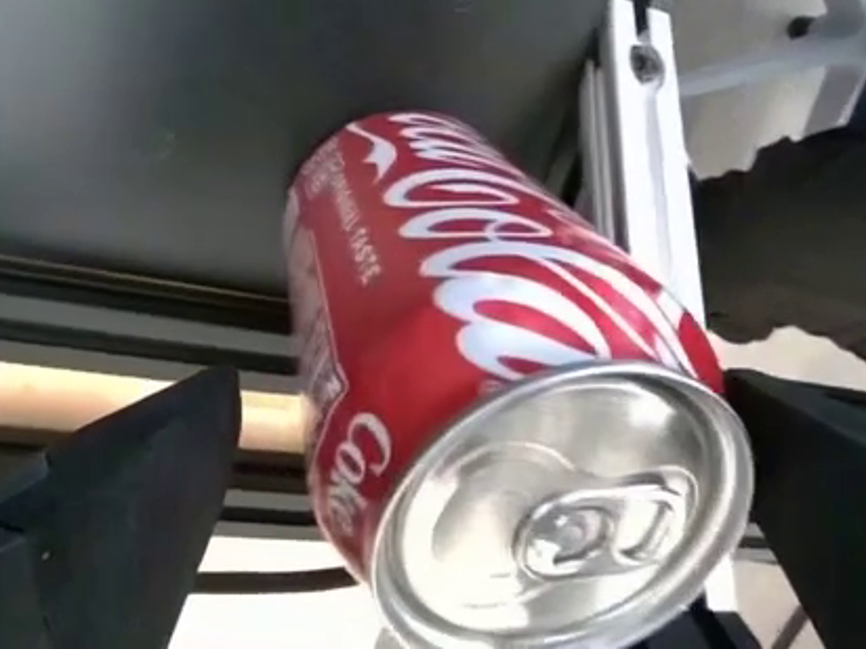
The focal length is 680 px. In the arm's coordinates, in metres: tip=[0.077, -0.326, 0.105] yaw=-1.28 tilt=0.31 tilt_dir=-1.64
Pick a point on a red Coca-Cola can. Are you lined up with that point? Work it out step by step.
Red Coca-Cola can: pixel (497, 442)
Spot straight below the gripper: (479, 396)
Error right in the image ≈ -0.008 m (measured in the arm's xy plane; from this camera angle, the point appears right of the landing spot)
Error up in the image ≈ 0.012 m (measured in the arm's xy plane; from this camera angle, the point appears below the landing spot)
Image right, in the arm's axes = (cos(yaw), sin(yaw)) = (cos(-1.28), sin(-1.28)) = (0.287, -0.958)
Image up, in the arm's axes = (-sin(yaw), cos(yaw)) = (0.958, 0.287)
Move = error right · image right + error up · image up = -0.008 · (0.287, -0.958) + 0.012 · (0.958, 0.287) = (0.009, 0.011) m
Target = tip + move = (0.077, -0.326) + (0.009, 0.011) = (0.086, -0.315) m
Distance to move = √(0.009² + 0.011²) = 0.014 m
Lined up (within 0.02 m)? 0.014 < 0.02, so yes
